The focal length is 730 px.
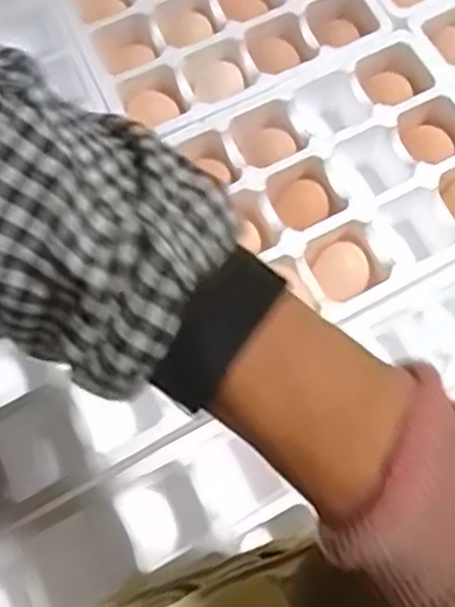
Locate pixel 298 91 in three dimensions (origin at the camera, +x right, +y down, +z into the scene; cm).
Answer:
(5.7, -16.8, 55.7)

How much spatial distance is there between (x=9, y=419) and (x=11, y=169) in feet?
0.989

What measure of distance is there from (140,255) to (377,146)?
0.355 m

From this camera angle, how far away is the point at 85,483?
485mm

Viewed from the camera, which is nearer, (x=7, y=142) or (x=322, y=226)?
(x=7, y=142)

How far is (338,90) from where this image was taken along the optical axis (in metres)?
0.559

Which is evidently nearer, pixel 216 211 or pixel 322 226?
pixel 216 211

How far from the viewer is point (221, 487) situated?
0.491 m

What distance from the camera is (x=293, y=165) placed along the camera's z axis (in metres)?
0.539

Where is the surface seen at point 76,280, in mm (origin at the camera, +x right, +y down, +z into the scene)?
(-48, -8, 233)

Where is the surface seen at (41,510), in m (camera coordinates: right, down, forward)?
(-0.115, 0.124, 0.483)

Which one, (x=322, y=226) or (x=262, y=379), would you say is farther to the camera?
(x=322, y=226)

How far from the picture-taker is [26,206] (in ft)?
0.768

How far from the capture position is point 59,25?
0.581 metres

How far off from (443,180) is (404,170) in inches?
1.44

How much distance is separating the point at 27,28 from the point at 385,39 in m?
0.299

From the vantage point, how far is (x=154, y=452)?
490 mm

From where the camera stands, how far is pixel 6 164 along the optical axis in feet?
0.764

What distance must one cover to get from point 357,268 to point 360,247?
26 millimetres

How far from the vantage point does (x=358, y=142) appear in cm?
54.6

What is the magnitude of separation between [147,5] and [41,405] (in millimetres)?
334
